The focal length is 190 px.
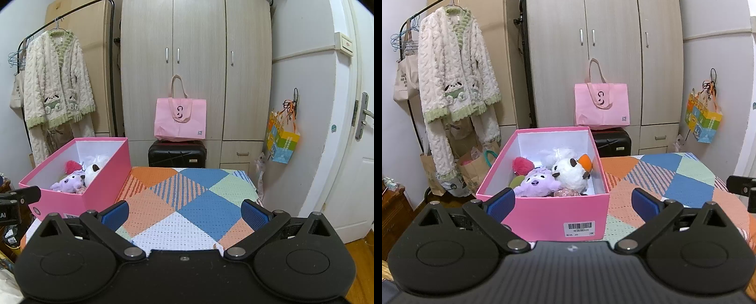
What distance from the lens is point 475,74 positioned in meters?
0.968

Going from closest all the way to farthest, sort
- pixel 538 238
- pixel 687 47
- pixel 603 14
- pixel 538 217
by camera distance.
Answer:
pixel 538 217
pixel 538 238
pixel 603 14
pixel 687 47

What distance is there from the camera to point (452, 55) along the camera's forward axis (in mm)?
730

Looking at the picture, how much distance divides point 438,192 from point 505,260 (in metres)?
1.566

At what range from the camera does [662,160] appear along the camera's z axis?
21.13 inches

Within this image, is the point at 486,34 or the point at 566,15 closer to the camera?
the point at 566,15

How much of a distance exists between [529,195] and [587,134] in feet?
0.782

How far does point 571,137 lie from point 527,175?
0.161 metres

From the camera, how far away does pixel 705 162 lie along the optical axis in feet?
3.194

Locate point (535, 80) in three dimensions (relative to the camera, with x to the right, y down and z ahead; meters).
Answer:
(-0.204, -0.436, 1.085)

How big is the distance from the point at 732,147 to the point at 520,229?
102.1 centimetres

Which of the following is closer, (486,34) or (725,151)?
(725,151)

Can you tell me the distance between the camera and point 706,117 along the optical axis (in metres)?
0.798

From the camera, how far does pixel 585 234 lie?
29.7 centimetres

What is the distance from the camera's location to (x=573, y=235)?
297 mm

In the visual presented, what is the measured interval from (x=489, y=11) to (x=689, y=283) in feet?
4.791

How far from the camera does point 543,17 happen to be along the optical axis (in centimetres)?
90.7

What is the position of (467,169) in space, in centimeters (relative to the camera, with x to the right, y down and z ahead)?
(-62.2, 10.8, 103.3)

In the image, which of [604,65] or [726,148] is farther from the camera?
[604,65]

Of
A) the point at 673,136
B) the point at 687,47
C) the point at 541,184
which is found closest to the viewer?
the point at 541,184

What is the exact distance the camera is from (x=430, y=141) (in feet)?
2.531

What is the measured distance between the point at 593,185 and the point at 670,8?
131.6 cm

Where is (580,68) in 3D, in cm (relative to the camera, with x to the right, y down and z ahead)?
(6.6, -50.6, 106.3)
